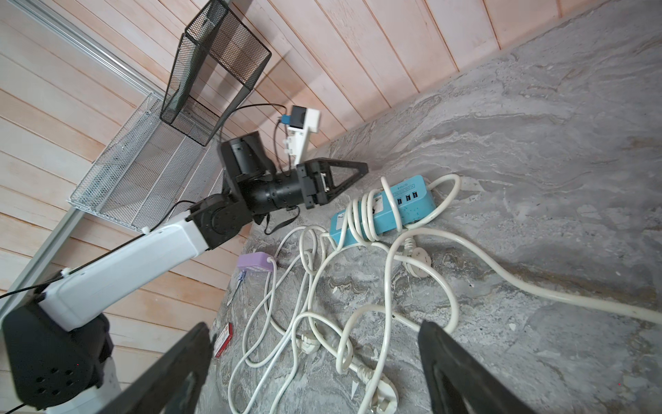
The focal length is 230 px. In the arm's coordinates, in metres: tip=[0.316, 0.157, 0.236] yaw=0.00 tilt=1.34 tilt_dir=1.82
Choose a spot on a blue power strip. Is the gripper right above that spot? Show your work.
Blue power strip: at (412, 196)
Going straight down, the gripper lands at: (501, 397)
Offset right in the image ~ 0.001 m
Offset up in the image ~ 0.205 m
Image right, in the arm's axes = (cos(yaw), sin(yaw)) = (cos(0.00), sin(0.00)) = (1.000, 0.000)
Image up, in the arm's axes = (-sin(yaw), cos(yaw)) = (0.000, 1.000)
Move = offset right * image right + offset up * image up = 0.001 * (1.000, 0.000) + 0.205 * (0.000, 1.000) = (0.001, 0.205) m
New position = tip + move = (0.316, 0.157) + (0.001, 0.205) = (0.317, 0.362) m
Distance to move = sqrt(0.001**2 + 0.205**2) = 0.205 m
Lined up (within 0.02 m)? 0.205 >= 0.02, so no
